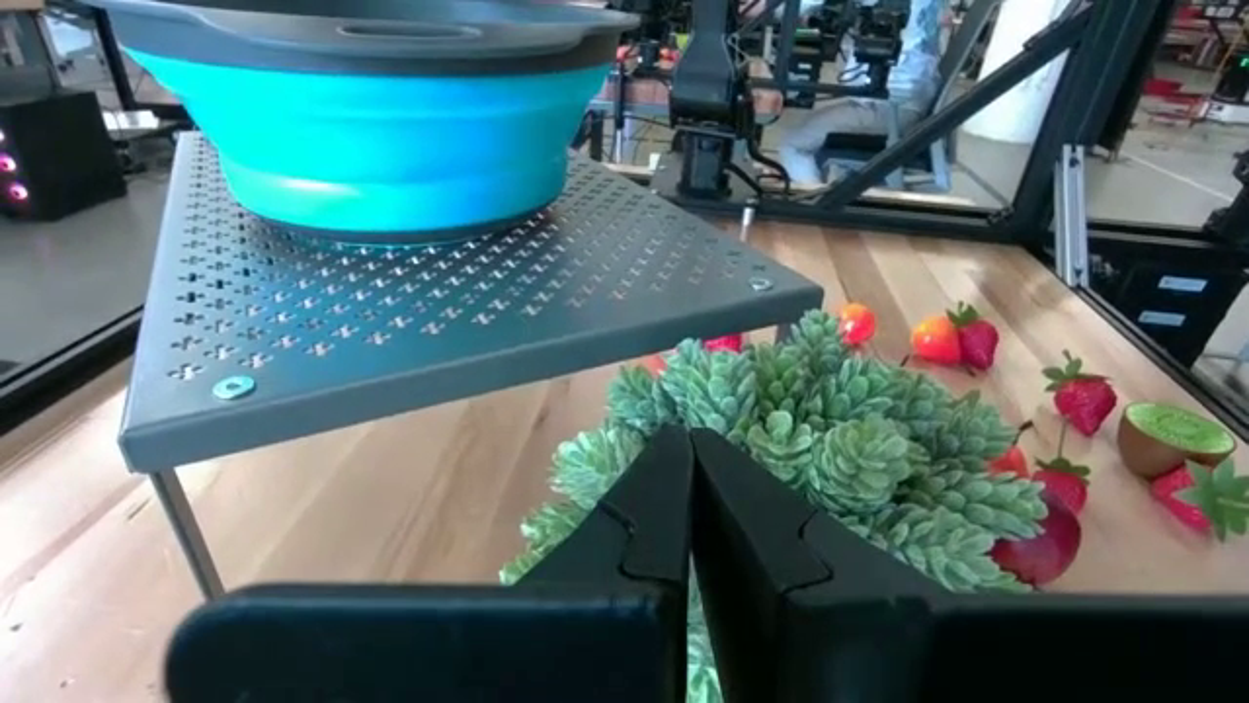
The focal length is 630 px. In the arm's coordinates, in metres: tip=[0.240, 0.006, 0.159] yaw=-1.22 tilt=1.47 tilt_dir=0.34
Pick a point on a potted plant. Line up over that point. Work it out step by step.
Potted plant: at (820, 440)
Where the gripper would land: below the picture
Offset right in the picture ≈ 0.041 m
Offset up in the picture ≈ 0.049 m
Picture right, in the arm's axes = (cos(yaw), sin(yaw)) = (cos(-1.22), sin(-1.22)) = (0.344, -0.939)
Picture up, in the arm's axes = (-sin(yaw), cos(yaw)) = (0.939, 0.344)
Move = offset right × picture right + offset up × picture up = 0.041 × (0.344, -0.939) + 0.049 × (0.939, 0.344) = (0.060, -0.022) m
New position = tip + move = (0.240, 0.006) + (0.060, -0.022) = (0.300, -0.016) m
Distance to move = √(0.060² + (-0.022)²) = 0.064 m
Already lined up (within 0.02 m)? 0.064 ≥ 0.02, so no
